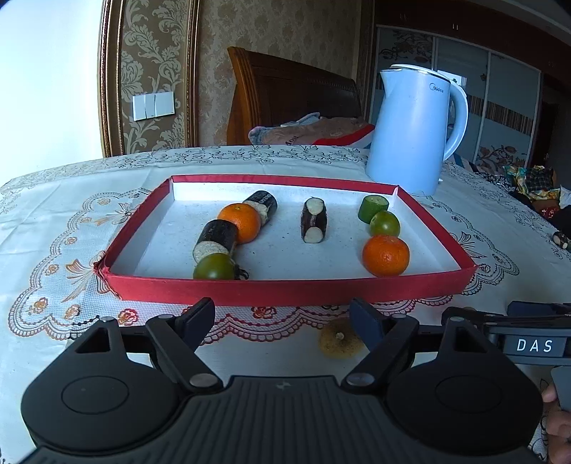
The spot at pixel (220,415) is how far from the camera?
47 millimeters

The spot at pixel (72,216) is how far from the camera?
285 millimeters

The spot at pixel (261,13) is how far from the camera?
1057 millimeters

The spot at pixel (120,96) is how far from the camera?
664 millimeters

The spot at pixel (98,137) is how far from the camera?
670 millimeters

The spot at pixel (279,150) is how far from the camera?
595 millimeters

